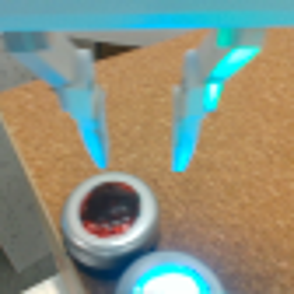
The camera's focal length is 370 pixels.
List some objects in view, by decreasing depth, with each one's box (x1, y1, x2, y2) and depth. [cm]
silver round button: [63, 172, 158, 270]; 24.8 cm
silver round button: [116, 252, 224, 294]; 21.8 cm

